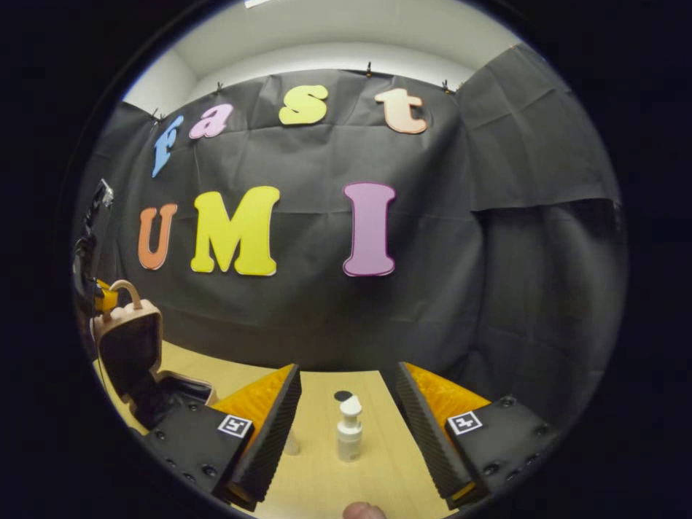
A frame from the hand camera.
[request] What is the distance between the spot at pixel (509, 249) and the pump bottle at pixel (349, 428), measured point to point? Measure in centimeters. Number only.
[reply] 81.5
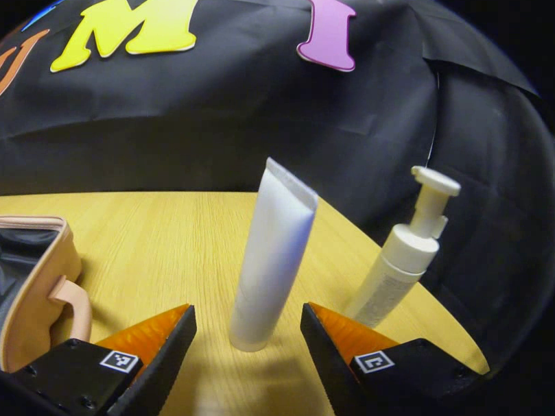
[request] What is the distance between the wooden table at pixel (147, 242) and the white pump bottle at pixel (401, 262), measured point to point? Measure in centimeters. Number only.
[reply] 29.0
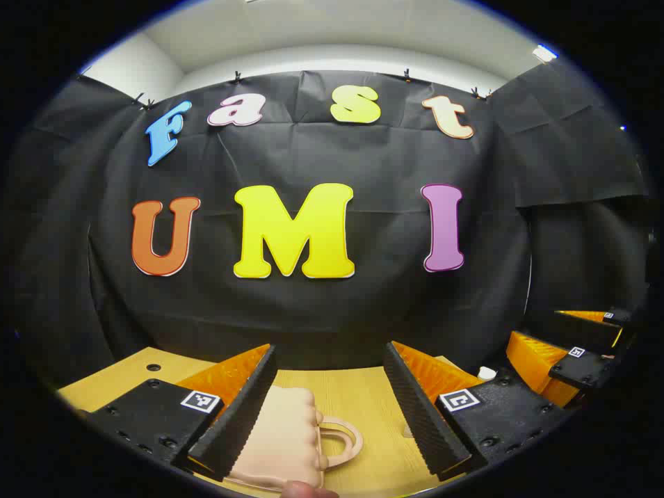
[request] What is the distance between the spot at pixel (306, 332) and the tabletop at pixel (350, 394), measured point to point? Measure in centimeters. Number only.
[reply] 23.2
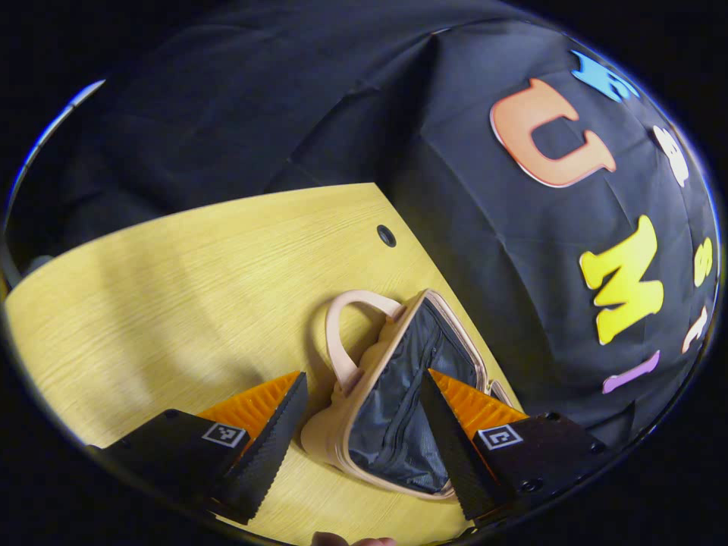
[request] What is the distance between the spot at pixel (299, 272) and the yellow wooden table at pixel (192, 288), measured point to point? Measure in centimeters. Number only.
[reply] 11.6
